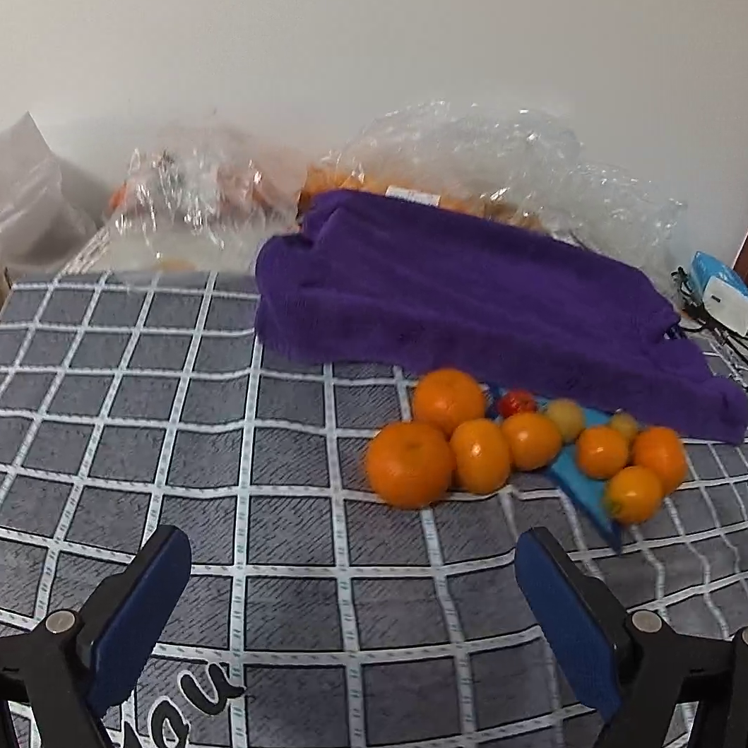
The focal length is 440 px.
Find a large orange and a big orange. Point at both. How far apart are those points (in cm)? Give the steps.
Large orange: at (409, 461), depth ≈ 18.6 cm
Big orange: at (479, 445), depth ≈ 19.7 cm
Difference in the image plane ≈ 3.6 cm
Depth difference = 19.7 − 18.6 = 1.1 cm
Distance = √(difference in the image plane² + depth difference²) = √(3.6² + 1.1²) = 3.8 cm
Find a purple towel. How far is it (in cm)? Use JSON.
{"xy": [421, 289], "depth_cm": 31.6}
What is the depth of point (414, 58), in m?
0.378
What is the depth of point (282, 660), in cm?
13.8
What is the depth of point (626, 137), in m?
0.414
